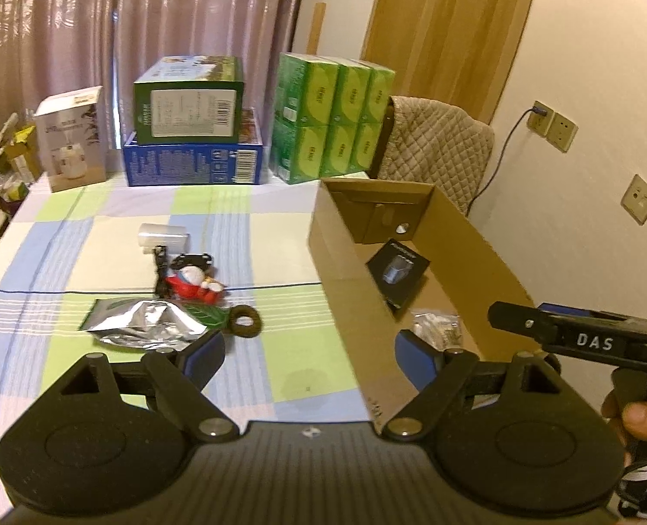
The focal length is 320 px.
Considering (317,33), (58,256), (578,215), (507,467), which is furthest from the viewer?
(317,33)

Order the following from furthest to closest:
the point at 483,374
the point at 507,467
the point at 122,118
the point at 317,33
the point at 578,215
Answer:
the point at 122,118
the point at 317,33
the point at 578,215
the point at 483,374
the point at 507,467

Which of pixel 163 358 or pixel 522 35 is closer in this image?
pixel 163 358

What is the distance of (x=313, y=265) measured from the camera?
511mm

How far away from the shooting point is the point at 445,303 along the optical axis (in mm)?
511

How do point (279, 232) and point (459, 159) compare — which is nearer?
point (279, 232)

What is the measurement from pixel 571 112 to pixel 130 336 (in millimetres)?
1052

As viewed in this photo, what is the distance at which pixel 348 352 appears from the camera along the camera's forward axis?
39.7 cm

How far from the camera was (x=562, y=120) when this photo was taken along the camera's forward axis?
64.5 cm

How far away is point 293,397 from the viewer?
1.140 ft

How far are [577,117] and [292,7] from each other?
45.94 inches

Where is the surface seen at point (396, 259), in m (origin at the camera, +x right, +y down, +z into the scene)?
(0.112, -0.005, 0.492)

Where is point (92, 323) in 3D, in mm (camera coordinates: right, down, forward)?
(-270, 72, 308)

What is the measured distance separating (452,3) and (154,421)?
0.959 meters

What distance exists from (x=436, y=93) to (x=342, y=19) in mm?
338

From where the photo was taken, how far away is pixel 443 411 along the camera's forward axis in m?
0.067

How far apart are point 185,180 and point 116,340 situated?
360 millimetres

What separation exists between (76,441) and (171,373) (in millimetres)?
38

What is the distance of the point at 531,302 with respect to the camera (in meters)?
0.360

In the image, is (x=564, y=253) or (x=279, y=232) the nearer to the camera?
(x=279, y=232)

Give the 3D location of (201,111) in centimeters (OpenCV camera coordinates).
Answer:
(-21.0, -26.2, 49.3)

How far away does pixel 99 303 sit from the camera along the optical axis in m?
0.353

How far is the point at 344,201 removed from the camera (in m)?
0.492
